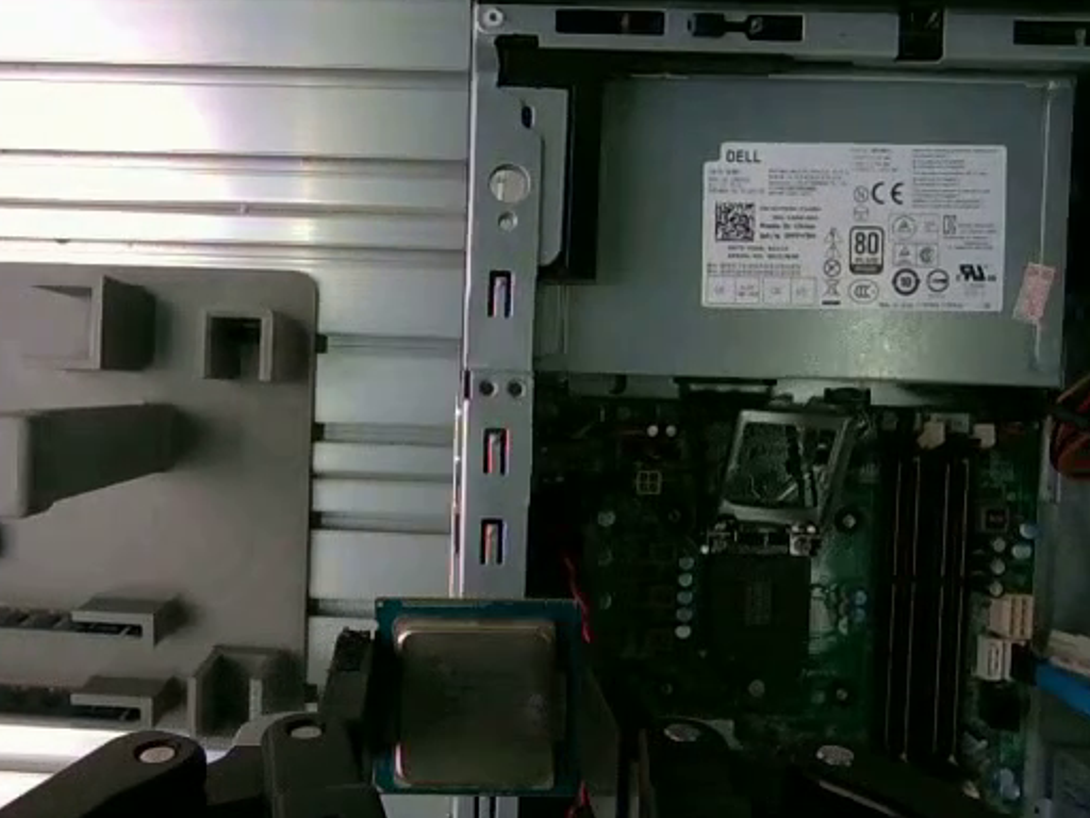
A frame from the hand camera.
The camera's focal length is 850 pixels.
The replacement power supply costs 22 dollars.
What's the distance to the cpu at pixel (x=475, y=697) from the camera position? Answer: 154 millimetres
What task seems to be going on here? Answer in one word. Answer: Assembly
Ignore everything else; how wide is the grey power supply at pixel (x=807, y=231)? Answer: 77 millimetres
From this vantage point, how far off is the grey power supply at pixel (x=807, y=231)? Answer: 216 millimetres
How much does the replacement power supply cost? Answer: It costs 22 dollars.
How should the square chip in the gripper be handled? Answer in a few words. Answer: Gently, by its edges
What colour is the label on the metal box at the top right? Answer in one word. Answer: White
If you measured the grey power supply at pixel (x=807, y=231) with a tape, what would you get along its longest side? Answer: 118 millimetres
